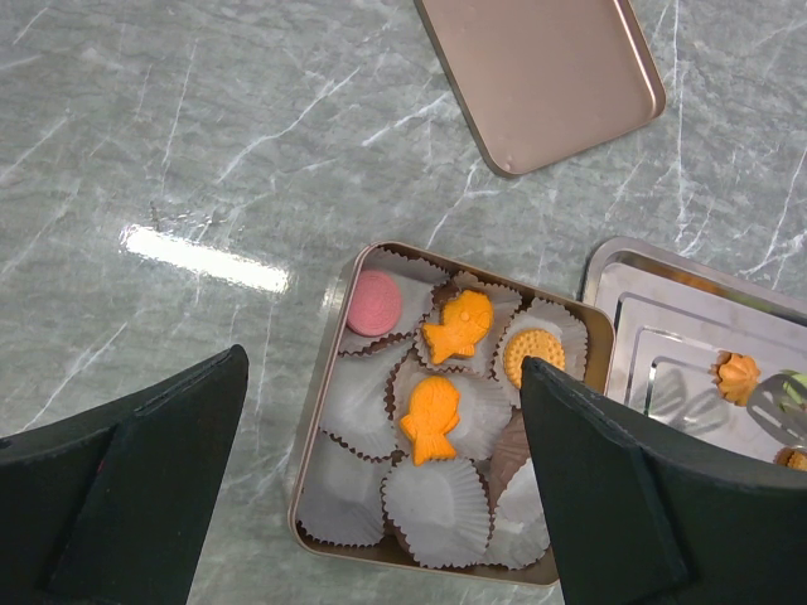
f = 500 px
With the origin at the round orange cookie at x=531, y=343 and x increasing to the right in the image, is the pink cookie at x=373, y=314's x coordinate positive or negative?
negative

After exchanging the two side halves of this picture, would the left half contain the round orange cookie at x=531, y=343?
yes

